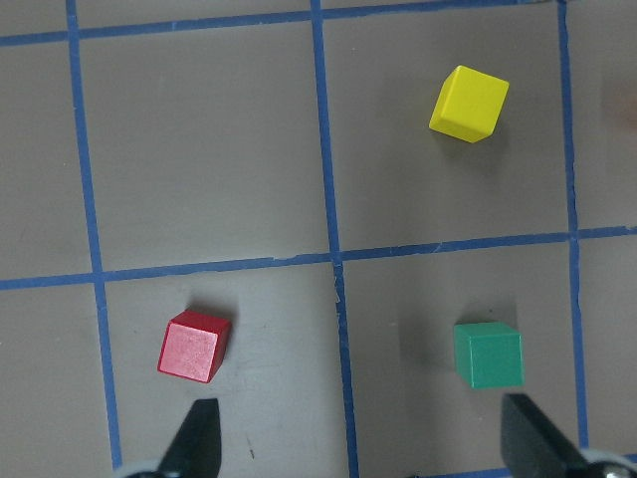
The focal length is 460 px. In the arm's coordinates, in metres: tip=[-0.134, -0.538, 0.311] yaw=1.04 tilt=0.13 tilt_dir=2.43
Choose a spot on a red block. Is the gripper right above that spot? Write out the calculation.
Red block: pixel (195, 339)
Spot straight below the gripper: (330, 302)
Gap right in the image ≈ -0.121 m
Gap up in the image ≈ -0.023 m
Image right, in the arm's axes = (cos(yaw), sin(yaw)) = (cos(1.04), sin(1.04)) = (0.506, 0.862)
Image up, in the arm's axes = (-sin(yaw), cos(yaw)) = (-0.862, 0.506)
Move = gap right × image right + gap up × image up = -0.121 × (0.506, 0.862) + (-0.023) × (-0.862, 0.506) = (-0.041, -0.116) m
Goal = tip + move = (-0.134, -0.538) + (-0.041, -0.116) = (-0.175, -0.654) m
Distance to move = √((-0.041)² + (-0.116)²) = 0.123 m
Lined up (within 0.02 m)? 0.123 ≥ 0.02, so no
